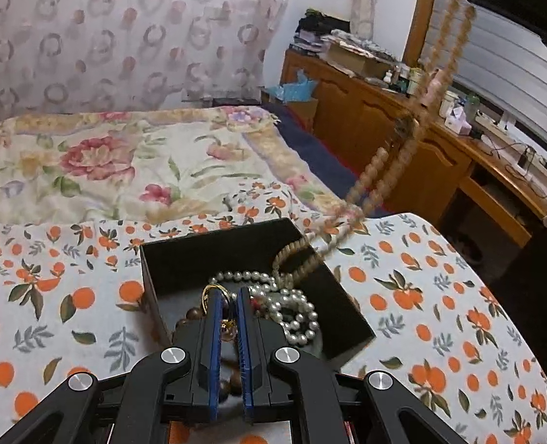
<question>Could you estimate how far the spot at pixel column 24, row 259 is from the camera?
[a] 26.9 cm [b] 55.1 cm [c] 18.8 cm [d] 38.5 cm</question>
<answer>d</answer>
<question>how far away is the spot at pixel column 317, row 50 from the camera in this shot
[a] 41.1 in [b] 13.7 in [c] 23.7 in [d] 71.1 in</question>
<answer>d</answer>
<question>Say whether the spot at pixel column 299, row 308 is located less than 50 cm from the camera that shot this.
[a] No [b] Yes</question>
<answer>b</answer>
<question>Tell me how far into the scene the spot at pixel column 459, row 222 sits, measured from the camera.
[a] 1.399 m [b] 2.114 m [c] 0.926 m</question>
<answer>a</answer>
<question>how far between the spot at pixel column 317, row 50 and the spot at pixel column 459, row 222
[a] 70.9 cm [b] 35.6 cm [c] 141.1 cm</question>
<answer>c</answer>
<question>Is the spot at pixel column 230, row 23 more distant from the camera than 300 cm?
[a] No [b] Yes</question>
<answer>a</answer>
